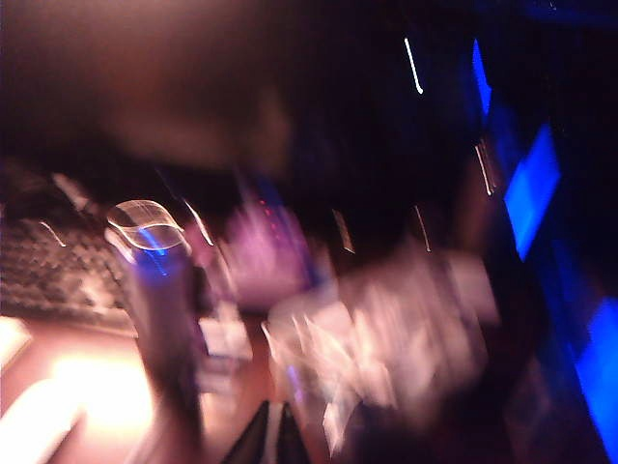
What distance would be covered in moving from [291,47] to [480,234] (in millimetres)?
432

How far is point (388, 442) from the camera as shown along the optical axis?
484 millimetres

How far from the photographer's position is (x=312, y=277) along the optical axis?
70.4cm

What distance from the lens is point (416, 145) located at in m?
0.894

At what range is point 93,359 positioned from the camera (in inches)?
21.86

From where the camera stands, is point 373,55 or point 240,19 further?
point 373,55

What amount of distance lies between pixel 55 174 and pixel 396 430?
754 mm

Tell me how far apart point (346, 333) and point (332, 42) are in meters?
0.570

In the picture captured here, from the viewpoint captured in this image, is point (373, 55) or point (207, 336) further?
point (373, 55)

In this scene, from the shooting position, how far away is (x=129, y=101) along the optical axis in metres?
0.736

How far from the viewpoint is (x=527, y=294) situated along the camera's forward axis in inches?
27.87

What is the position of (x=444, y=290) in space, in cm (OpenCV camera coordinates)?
(15.8, 7.1, 54.4)

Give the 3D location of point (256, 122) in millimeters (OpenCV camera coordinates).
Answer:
(-102, -185, 734)

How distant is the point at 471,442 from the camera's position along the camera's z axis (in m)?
0.489

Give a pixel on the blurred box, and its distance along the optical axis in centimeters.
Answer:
(386, 338), 50.8 centimeters

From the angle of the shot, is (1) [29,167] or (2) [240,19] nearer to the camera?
(2) [240,19]

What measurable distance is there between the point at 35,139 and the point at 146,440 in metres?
0.606

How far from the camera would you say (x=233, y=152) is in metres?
0.770
